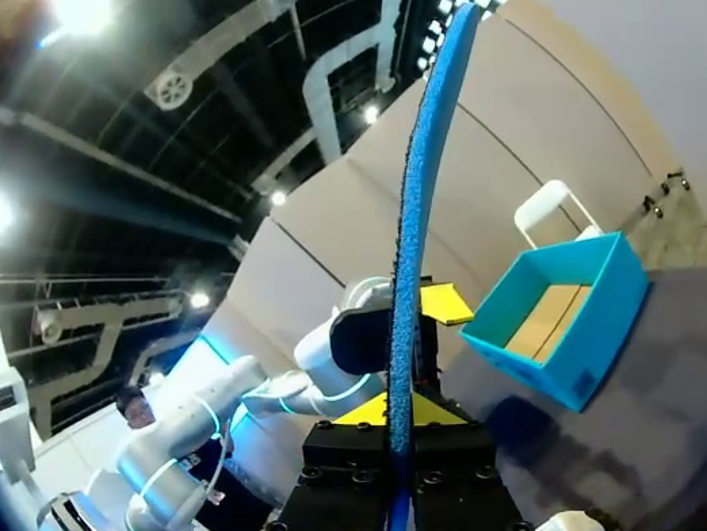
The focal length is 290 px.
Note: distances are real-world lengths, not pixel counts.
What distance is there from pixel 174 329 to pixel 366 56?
672.9cm

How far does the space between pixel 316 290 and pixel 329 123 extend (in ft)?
15.10

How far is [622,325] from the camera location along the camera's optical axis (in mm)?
319

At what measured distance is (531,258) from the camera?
661 millimetres

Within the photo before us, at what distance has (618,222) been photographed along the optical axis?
1.42m

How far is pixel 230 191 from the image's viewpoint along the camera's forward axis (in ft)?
16.86

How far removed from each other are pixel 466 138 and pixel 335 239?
3.627 feet

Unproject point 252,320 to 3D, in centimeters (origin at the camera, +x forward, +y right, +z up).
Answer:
(201.3, -76.2, -39.0)

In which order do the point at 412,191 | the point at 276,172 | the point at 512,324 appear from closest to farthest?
the point at 412,191
the point at 512,324
the point at 276,172

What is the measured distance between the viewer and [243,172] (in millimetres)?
5005

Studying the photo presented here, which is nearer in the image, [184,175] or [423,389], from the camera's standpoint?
[423,389]

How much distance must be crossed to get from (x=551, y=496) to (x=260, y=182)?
6.01 metres

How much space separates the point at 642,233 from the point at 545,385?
1.95 meters

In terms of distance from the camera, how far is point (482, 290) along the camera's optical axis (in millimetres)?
1856

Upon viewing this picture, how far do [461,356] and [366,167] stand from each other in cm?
146.2

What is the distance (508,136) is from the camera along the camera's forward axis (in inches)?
62.59

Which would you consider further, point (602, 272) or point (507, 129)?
point (507, 129)

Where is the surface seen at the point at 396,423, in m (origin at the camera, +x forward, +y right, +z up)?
(0.078, 0.012, -0.049)

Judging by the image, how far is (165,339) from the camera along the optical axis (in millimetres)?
5186

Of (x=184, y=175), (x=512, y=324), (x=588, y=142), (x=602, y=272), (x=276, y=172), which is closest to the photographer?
(x=602, y=272)

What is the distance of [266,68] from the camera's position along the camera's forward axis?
3.30m

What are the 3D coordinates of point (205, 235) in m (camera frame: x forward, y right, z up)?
(5.073, -2.939, 0.639)

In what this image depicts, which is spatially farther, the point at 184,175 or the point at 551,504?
the point at 184,175
